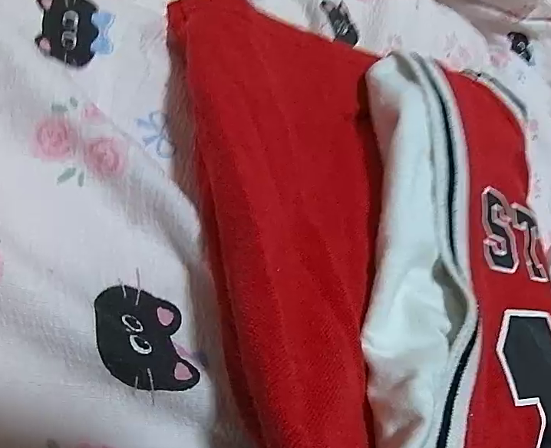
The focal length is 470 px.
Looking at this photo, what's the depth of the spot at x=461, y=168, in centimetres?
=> 16.0 cm
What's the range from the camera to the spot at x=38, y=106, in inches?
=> 4.6 in
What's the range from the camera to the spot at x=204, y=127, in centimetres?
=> 12.7 cm
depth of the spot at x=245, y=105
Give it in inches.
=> 5.3 in
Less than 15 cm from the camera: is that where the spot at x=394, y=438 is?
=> yes
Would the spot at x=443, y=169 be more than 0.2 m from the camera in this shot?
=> no
